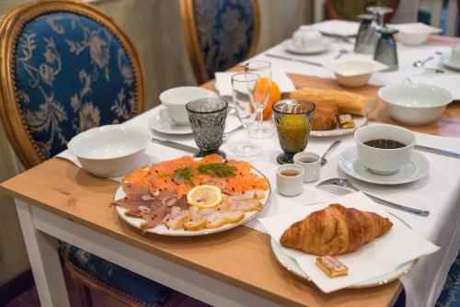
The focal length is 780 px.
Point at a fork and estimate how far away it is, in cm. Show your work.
Location: (348, 186)
Opposite edges: (318, 183), (429, 214)
Apparent size = √((429 − 318)² + (214 − 183)²) = 115 px
Actual size ≈ 18.9 cm
Depth = focal length × actual size / apparent size = 780 × 18.9 / 115 = 128.2 cm
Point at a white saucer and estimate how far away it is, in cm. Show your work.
Location: (396, 178)
Opposite edges: (339, 165), (427, 172)
Apparent size = √((427 − 339)² + (172 − 165)²) = 88 px
Actual size ≈ 14.9 cm
Depth = focal length × actual size / apparent size = 780 × 14.9 / 88 = 132.1 cm
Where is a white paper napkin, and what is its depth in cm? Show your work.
Location: (361, 258)
Opposite edges: (269, 233), (434, 251)
Apparent size = √((434 − 269)² + (251 − 233)²) = 166 px
Actual size ≈ 23.4 cm
Depth = focal length × actual size / apparent size = 780 × 23.4 / 166 = 110.0 cm
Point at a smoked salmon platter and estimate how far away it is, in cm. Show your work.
Location: (191, 195)
Opposite edges: (112, 204), (269, 189)
Apparent size = √((269 − 112)² + (204 − 189)²) = 158 px
Actual size ≈ 24.8 cm
Depth = focal length × actual size / apparent size = 780 × 24.8 / 158 = 122.4 cm
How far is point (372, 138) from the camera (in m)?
1.338
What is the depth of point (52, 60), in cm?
159.3
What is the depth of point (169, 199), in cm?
121.6
